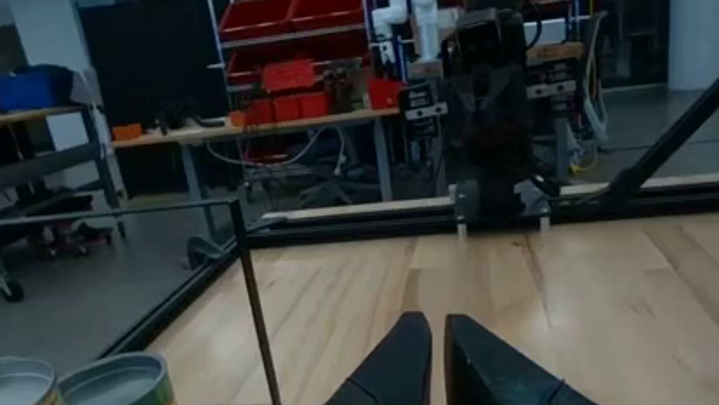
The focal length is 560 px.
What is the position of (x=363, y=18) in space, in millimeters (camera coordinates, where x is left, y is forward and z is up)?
(-34, 3569, 1127)

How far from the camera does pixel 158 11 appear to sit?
12.826 ft

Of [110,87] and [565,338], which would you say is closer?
[565,338]

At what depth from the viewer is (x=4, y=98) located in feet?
11.212

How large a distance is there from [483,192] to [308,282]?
26.2cm

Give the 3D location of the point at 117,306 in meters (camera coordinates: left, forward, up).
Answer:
(1.246, 2.942, -0.542)

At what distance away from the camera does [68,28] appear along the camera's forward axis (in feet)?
15.131

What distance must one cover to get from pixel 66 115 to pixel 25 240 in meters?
0.950

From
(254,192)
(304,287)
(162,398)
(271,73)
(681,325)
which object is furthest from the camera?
(254,192)

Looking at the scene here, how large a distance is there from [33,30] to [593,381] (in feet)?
17.171

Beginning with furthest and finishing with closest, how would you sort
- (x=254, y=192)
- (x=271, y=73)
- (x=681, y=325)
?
(x=254, y=192), (x=271, y=73), (x=681, y=325)

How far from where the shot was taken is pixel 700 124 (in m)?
0.674

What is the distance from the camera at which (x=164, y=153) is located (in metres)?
3.908

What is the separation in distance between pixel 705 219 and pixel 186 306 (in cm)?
63.5

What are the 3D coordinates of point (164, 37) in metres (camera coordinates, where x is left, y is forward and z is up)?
(1.292, 3.919, 1.089)

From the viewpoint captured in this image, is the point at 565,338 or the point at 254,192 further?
the point at 254,192

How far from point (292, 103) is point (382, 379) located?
3.383 m

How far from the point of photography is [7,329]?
286.7 centimetres

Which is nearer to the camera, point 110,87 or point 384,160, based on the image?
point 384,160

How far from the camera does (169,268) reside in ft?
11.084

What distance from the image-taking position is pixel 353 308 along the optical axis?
1.900 feet

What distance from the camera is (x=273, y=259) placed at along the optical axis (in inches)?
30.09

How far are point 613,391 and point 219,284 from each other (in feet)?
1.569
